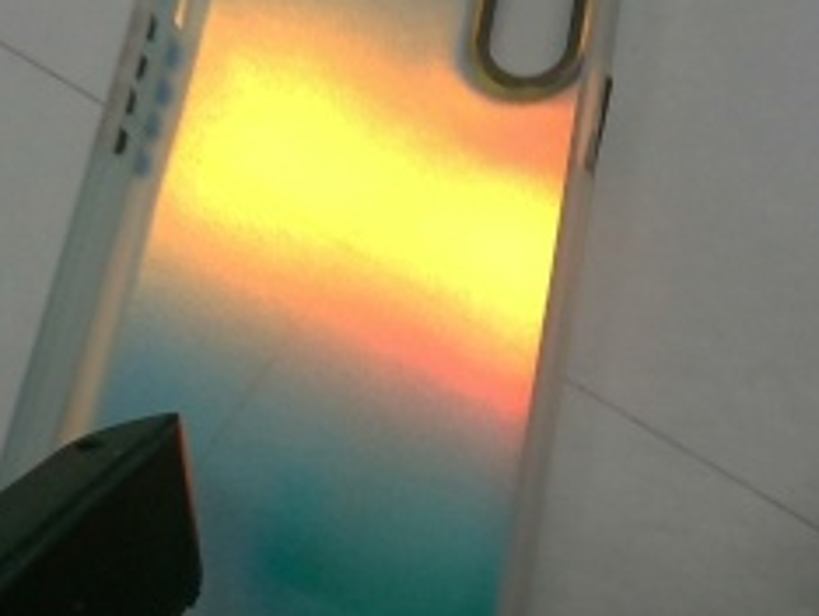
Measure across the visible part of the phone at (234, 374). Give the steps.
Actual size ≈ 8.0 cm
Opposite edges: (40, 344), (552, 425)
Size in pixels = √((552 − 40)² + (425 − 344)²) = 518 px
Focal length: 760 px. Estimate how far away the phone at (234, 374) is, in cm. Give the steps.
Distance from the camera = focal length × actual size ÷ size in pixels = 760 × 8.0 ÷ 518 = 11.7 cm
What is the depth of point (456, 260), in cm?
11.4
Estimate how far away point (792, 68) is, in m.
0.12
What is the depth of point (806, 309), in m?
0.11
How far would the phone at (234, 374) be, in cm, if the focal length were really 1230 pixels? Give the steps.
Distance from the camera = focal length × actual size ÷ size in pixels = 1230 × 8.0 ÷ 518 = 19.0 cm
